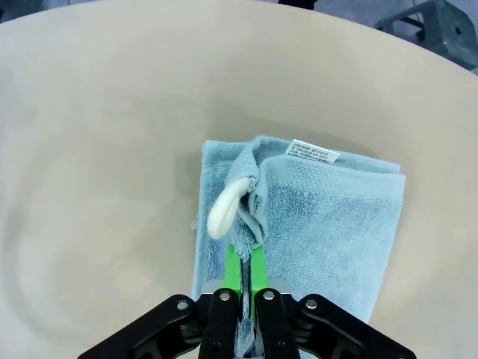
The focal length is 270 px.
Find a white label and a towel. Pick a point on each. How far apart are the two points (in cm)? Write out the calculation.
White label: at (302, 149), depth ≈ 17.8 cm
Towel: at (323, 218), depth ≈ 18.6 cm
Offset in the image plane ≈ 5.0 cm
Depth offset = 18.6 - 17.8 = 0.8 cm
Straight-line distance = √(offset in the image plane² + depth offset²) = √(5.0² + 0.8²) = 5.1 cm
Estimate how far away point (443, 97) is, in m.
0.211
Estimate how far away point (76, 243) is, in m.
0.208
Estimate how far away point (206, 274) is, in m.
0.209
